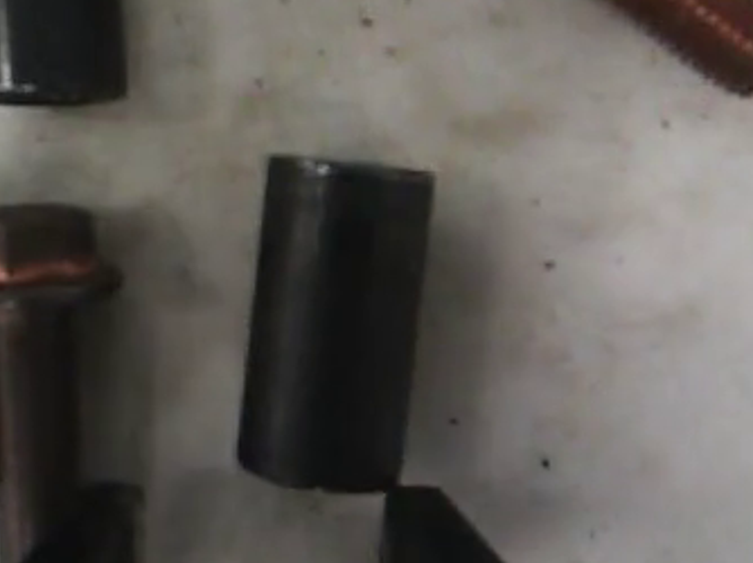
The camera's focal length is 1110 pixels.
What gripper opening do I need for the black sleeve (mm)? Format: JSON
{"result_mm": 17}
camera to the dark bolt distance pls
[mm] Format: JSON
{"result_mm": 122}
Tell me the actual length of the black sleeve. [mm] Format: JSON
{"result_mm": 33}
